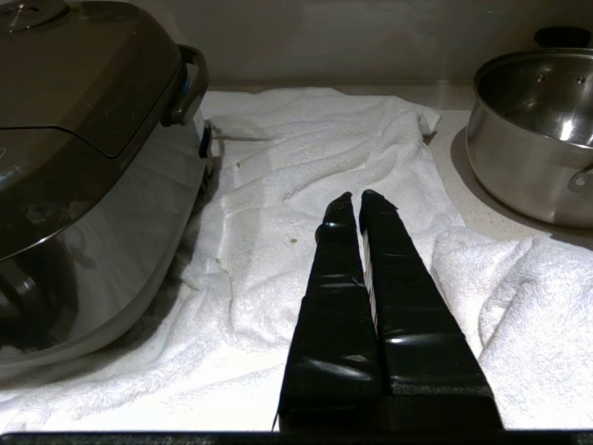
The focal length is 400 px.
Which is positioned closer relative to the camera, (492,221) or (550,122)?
(492,221)

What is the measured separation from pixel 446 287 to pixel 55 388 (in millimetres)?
337

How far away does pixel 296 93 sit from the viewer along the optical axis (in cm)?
63.6

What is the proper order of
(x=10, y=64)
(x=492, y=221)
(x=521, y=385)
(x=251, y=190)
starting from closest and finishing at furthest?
(x=521, y=385) < (x=10, y=64) < (x=492, y=221) < (x=251, y=190)

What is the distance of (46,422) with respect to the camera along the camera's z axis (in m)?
0.32

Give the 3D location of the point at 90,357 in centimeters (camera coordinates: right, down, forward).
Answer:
(-17.6, 11.6, 35.7)

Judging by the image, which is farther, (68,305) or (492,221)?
(492,221)

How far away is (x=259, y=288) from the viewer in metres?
0.38

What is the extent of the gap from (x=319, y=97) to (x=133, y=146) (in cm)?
37.3

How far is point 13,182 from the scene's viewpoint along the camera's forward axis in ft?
0.77

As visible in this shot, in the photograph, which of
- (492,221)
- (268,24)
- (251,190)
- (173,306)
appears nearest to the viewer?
(173,306)

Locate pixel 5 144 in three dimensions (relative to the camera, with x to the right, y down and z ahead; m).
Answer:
(-0.168, -0.045, 0.247)

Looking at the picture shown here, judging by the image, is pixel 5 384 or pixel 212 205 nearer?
pixel 5 384

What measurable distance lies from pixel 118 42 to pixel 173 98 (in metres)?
0.06

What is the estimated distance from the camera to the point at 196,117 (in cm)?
44.8

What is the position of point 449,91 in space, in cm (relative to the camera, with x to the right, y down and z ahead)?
(24.4, -20.8, 61.6)

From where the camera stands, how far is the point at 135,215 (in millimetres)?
313

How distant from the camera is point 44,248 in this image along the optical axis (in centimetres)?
25.4

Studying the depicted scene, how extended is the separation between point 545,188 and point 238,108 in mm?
446

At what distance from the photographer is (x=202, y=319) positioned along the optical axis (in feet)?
1.20

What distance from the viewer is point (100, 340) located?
31.6 cm

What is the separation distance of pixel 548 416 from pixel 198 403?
253mm

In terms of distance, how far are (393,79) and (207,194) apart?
36.0cm
